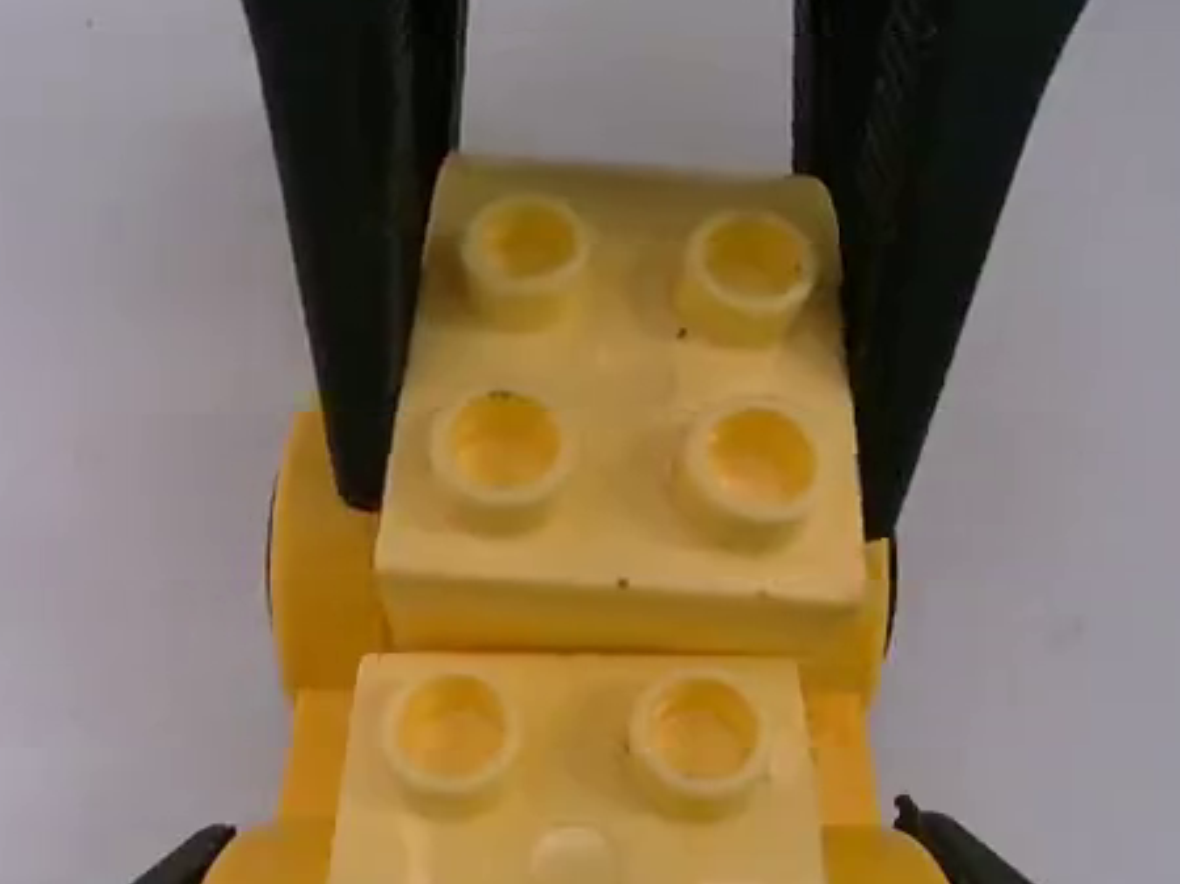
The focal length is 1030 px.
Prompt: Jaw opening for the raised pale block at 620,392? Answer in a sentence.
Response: It's about 1.3 in across.

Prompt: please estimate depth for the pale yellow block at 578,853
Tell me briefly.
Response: About 2.4 in.

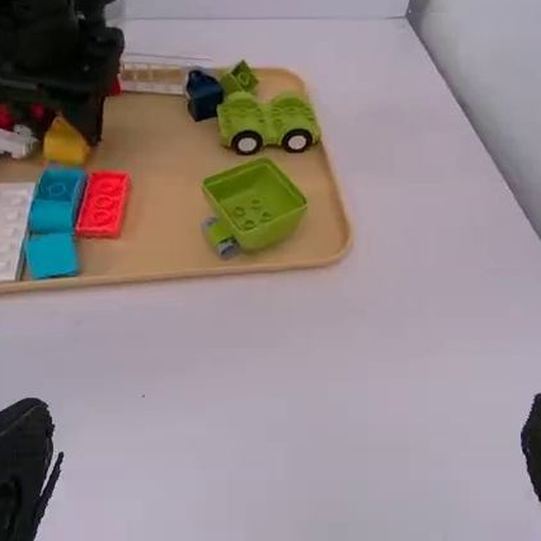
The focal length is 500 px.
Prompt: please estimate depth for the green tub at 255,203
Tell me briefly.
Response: About 16.1 in.

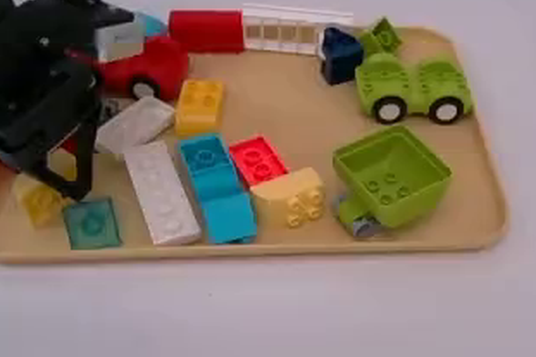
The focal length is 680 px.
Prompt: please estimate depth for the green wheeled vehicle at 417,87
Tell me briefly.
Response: About 22.3 in.

